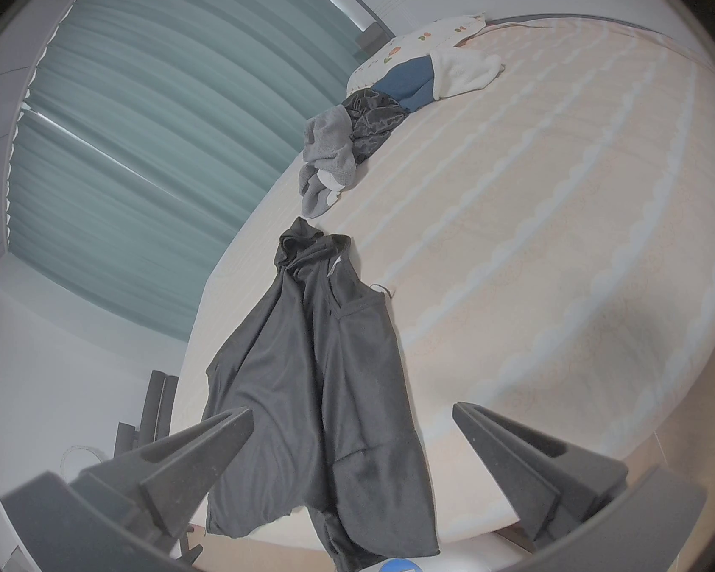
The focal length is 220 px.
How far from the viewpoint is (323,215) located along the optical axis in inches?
17.25

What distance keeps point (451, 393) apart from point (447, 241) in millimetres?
141

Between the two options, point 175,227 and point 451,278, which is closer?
point 451,278

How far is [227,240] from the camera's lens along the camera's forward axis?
161.9 cm

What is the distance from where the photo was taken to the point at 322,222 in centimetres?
42.3

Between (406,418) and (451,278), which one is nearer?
(406,418)

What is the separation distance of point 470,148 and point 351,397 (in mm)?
328

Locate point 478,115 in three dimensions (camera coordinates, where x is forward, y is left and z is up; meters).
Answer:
(0.261, -0.185, 0.259)

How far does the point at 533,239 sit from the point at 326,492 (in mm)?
282

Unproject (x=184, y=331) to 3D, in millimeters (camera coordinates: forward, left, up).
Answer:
(2066, 1988, -503)

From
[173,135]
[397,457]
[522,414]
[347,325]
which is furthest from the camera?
[173,135]

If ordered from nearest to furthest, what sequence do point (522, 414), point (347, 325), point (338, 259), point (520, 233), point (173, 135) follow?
point (522, 414) < point (520, 233) < point (347, 325) < point (338, 259) < point (173, 135)

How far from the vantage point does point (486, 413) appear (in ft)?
0.237

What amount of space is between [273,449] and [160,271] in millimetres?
2162

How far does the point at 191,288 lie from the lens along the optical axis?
1776 mm

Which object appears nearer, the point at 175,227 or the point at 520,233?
the point at 520,233

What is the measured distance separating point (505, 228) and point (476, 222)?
0.098 ft

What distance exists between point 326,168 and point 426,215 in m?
0.246

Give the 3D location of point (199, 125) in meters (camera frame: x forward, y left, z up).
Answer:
(1.038, 1.001, 1.066)

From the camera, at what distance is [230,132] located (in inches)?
45.20

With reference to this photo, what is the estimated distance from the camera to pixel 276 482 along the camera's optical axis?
19.5cm

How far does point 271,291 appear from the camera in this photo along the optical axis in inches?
16.51

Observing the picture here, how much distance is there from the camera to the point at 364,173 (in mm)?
408
